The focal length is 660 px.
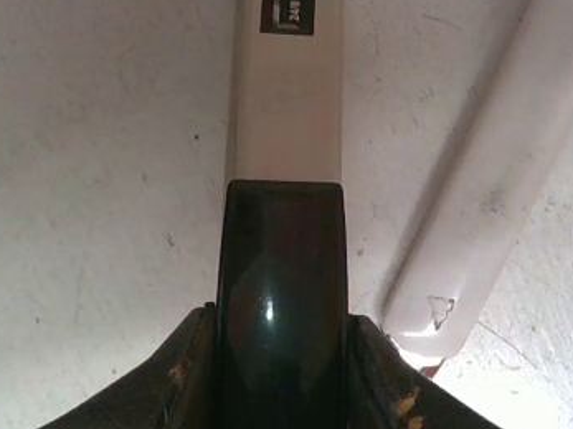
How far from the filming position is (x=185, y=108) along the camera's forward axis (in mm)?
211

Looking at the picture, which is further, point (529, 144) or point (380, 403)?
point (529, 144)

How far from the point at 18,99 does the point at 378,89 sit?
0.377ft

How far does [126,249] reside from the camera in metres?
0.213

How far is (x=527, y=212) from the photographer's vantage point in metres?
0.200

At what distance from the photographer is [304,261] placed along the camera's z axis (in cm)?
13.4

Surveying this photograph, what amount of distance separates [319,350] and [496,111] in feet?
0.348

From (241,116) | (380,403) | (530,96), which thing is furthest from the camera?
(530,96)

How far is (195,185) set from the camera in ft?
0.696

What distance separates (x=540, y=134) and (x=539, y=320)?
0.062 metres

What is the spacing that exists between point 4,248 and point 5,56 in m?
0.061

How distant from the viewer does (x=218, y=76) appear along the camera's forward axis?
210 mm

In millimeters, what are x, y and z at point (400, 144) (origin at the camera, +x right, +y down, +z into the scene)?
(37, -22, 211)

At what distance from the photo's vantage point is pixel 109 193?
212mm

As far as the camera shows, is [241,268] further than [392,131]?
No

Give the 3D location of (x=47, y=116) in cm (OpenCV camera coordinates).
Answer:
(-7.6, -3.1, 21.1)

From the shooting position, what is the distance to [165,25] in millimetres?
210

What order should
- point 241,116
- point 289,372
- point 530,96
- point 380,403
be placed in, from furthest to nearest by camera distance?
point 530,96
point 241,116
point 289,372
point 380,403

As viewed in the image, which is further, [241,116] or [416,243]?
[416,243]

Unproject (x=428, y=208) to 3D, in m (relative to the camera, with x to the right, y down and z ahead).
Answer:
(0.046, -0.002, 0.212)

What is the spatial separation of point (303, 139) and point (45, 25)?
110 millimetres

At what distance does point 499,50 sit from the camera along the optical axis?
0.210 meters

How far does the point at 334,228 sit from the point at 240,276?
0.87 inches
